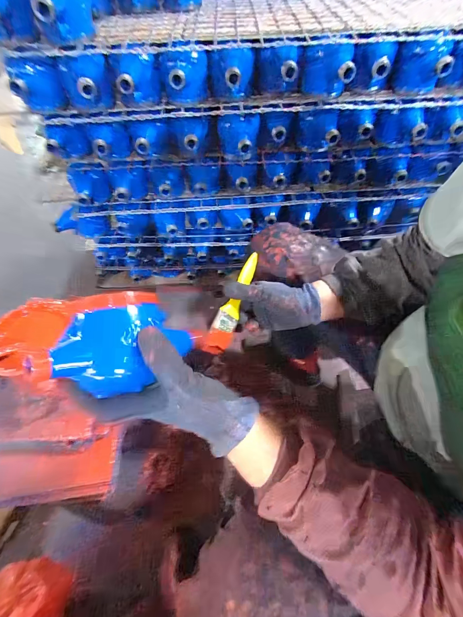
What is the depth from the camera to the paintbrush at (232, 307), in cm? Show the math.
Edge pixels: (258, 255), (202, 350)
True size across the line of sight ~ 16.9 cm
Size in the image = sqrt((258 - 202)**2 + (350 - 255)**2) = 110 px
Focal length ~ 300 px
Distance = focal length * true size / size in the image = 300 * 16.9 / 110 = 46.1 cm
